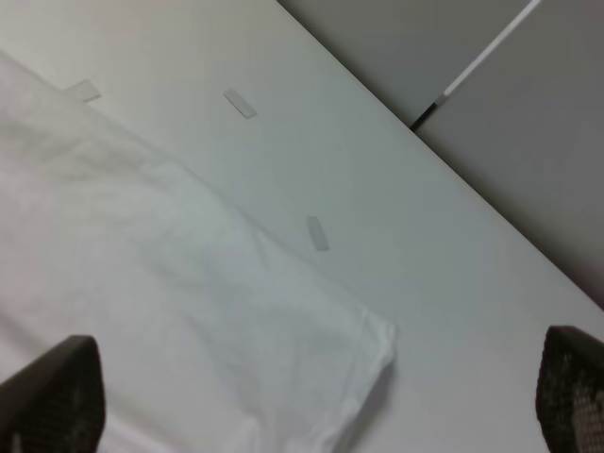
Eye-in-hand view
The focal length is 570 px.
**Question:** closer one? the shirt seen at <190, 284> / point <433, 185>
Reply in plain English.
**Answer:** Of the shirt seen at <190, 284> and point <433, 185>, nearest the camera position is the shirt seen at <190, 284>.

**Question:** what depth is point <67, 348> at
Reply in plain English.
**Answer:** The camera is separated from point <67, 348> by 10.9 centimetres.

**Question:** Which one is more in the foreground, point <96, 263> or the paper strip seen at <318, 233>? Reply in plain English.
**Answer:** Looking at point <96, 263> and the paper strip seen at <318, 233>, the camera sits closer to point <96, 263>.

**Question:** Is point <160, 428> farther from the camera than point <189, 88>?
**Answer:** No

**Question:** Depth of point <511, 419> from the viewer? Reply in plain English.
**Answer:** Point <511, 419> lies at roughly 46.4 centimetres from the camera.

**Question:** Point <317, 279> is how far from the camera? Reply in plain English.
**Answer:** The z-distance from the camera to point <317, 279> is 44.7 centimetres.

